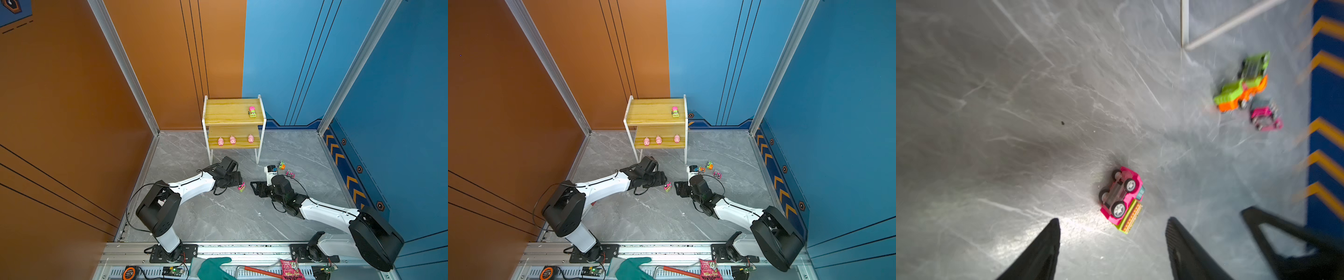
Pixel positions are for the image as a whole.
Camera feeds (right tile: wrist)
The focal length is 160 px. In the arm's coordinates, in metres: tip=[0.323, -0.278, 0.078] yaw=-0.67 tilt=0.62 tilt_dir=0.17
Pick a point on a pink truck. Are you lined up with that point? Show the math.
Pink truck: pixel (1121, 198)
Spot straight below the gripper: (1083, 192)
Offset right in the picture ≈ 0.027 m
Offset up in the picture ≈ -0.002 m
Picture right, in the arm's axes = (cos(yaw), sin(yaw)) = (cos(-0.67), sin(-0.67)) = (0.784, -0.621)
Picture up, in the arm's axes = (-sin(yaw), cos(yaw)) = (0.621, 0.784)
Move = offset right × picture right + offset up × picture up = 0.027 × (0.784, -0.621) + (-0.002) × (0.621, 0.784) = (0.020, -0.018) m
Goal = tip + move = (0.323, -0.278) + (0.020, -0.018) = (0.343, -0.296) m
Distance to move = √(0.020² + (-0.018)²) = 0.027 m
Lined up (within 0.02 m)? 0.027 ≥ 0.02, so no
